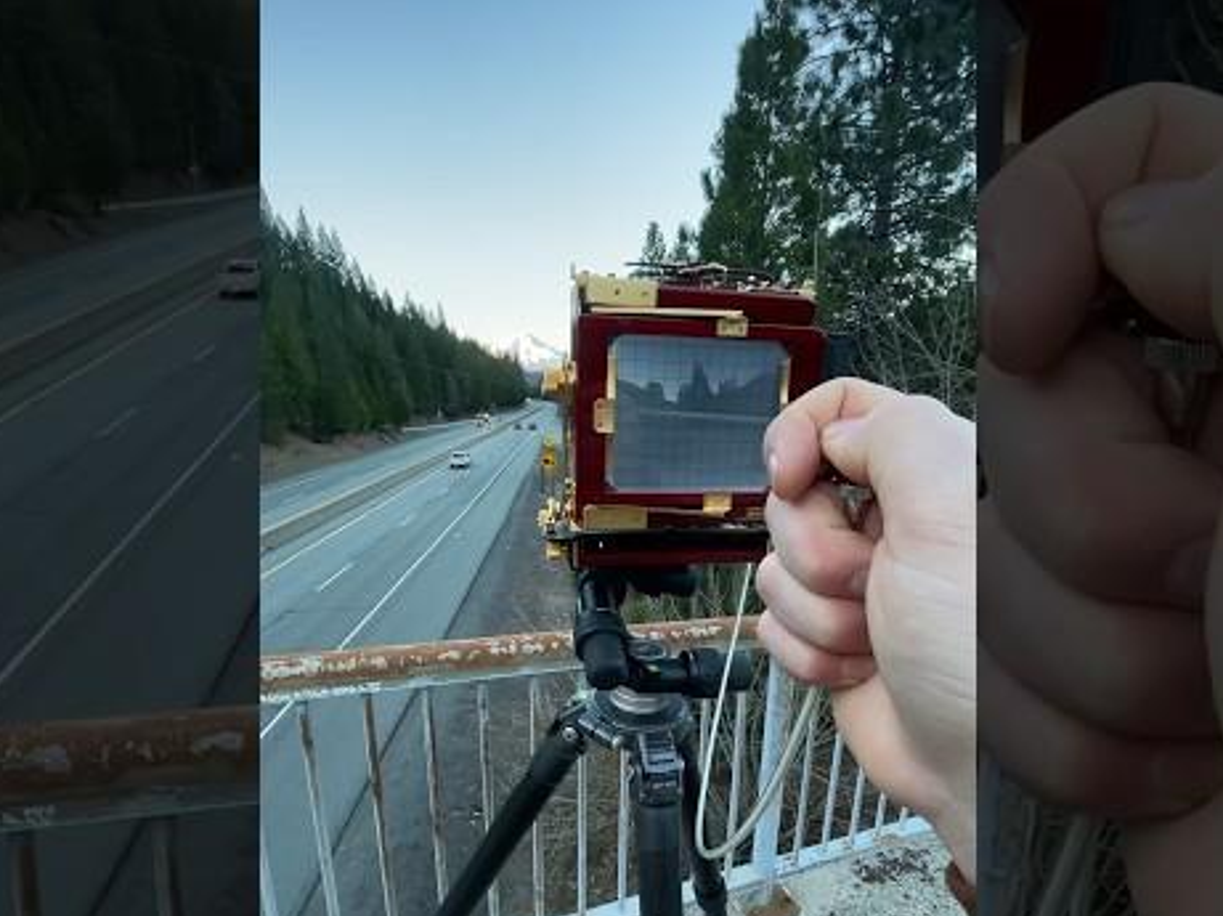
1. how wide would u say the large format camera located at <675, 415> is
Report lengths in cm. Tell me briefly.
Just about 22.4 centimeters.
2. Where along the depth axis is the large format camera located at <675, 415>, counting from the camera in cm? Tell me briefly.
I'd estimate 97.9 centimeters.
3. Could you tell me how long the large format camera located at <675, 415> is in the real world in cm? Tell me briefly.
Roughly 32.5 centimeters.
